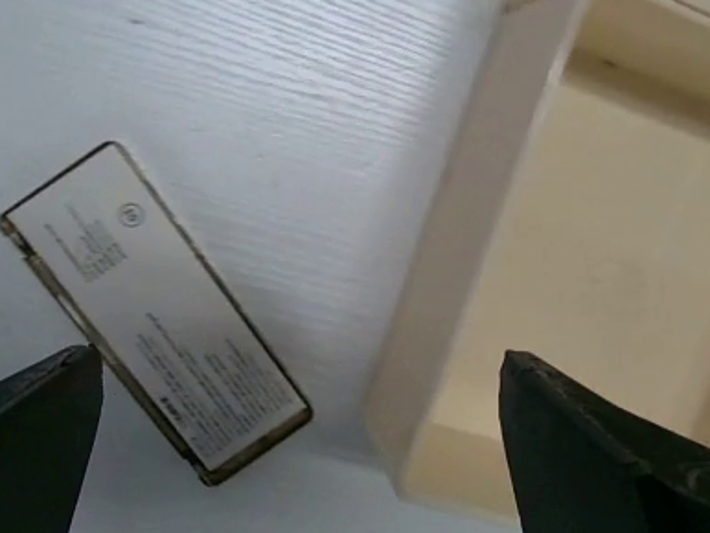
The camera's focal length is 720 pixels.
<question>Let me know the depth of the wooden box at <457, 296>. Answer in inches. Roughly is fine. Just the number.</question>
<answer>9</answer>
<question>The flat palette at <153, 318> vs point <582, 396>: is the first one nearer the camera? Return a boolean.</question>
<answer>false</answer>
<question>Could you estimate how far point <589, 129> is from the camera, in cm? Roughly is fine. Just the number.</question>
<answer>29</answer>
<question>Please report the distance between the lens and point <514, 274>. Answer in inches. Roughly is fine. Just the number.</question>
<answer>11</answer>
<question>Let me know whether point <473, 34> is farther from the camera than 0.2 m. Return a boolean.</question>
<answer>true</answer>
